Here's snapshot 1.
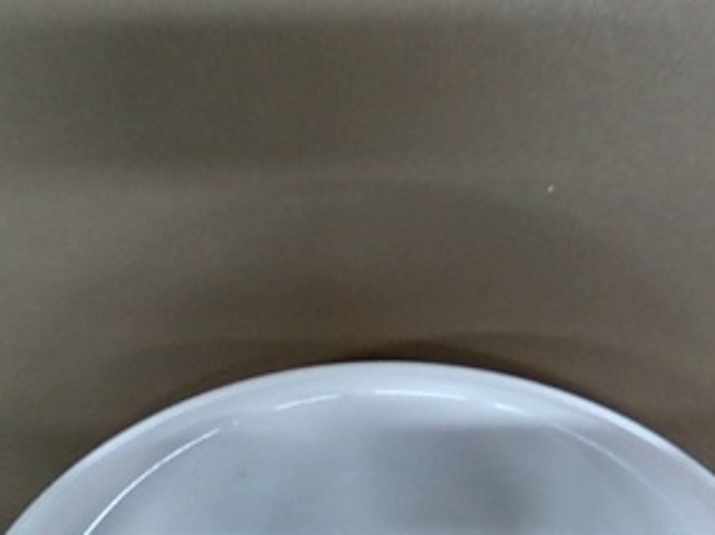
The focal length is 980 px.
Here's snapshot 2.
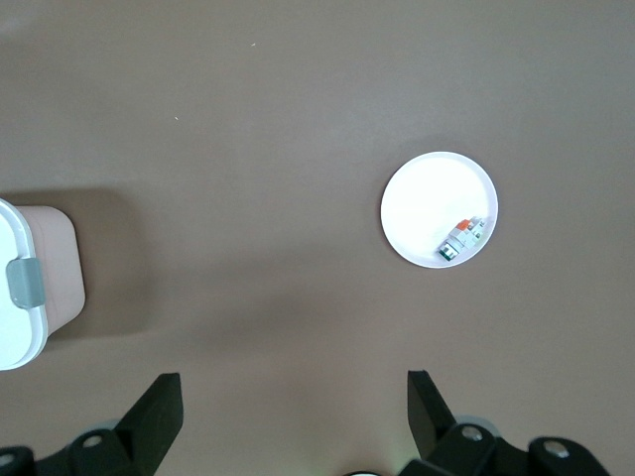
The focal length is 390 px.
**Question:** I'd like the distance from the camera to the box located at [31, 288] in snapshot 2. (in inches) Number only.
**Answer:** 19.3

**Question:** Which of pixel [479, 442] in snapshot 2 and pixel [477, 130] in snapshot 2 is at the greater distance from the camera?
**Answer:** pixel [477, 130] in snapshot 2

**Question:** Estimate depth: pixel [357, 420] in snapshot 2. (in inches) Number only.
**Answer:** 26.7

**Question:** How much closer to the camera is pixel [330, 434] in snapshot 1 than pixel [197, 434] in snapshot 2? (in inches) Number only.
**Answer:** 19.3

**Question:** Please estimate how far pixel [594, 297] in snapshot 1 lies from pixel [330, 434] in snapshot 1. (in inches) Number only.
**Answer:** 2.3

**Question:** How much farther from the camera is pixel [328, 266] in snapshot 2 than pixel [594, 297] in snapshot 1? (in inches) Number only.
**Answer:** 17.5

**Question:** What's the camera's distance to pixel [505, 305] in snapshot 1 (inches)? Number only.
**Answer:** 7.7

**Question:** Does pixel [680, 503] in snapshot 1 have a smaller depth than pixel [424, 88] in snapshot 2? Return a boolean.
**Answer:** True

